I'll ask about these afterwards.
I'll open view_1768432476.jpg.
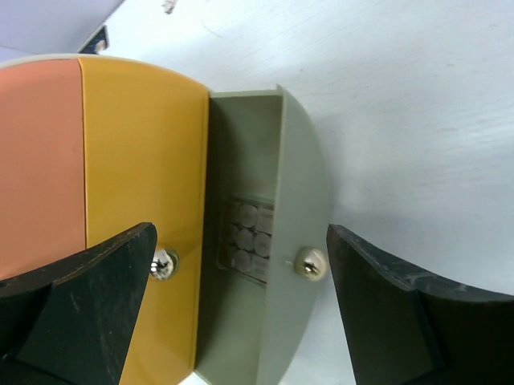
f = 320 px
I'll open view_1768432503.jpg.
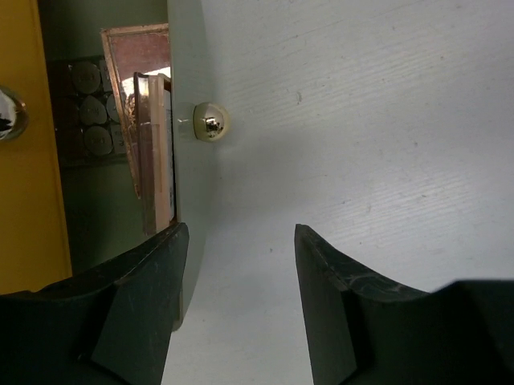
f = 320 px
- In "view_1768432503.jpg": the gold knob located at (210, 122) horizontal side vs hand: left
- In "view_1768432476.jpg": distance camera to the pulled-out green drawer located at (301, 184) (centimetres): 19.5
